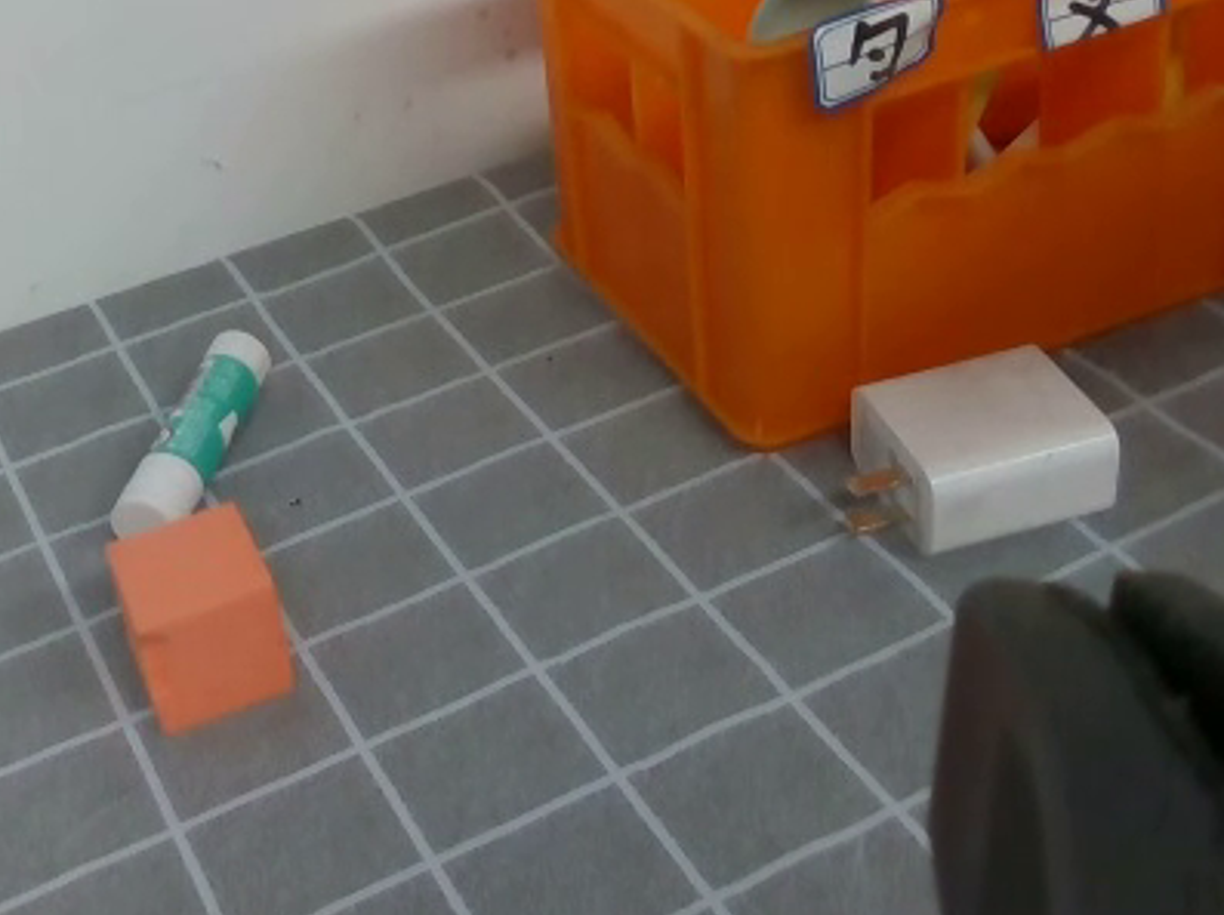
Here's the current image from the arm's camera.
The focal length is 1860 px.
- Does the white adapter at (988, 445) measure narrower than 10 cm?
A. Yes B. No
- A.
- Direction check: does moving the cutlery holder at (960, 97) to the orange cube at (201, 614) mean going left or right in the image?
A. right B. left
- B.
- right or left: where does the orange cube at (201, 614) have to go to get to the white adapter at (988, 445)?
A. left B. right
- B.
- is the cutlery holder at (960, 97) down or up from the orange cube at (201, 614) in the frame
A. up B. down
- A.
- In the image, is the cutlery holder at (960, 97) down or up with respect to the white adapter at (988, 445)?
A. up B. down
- A.
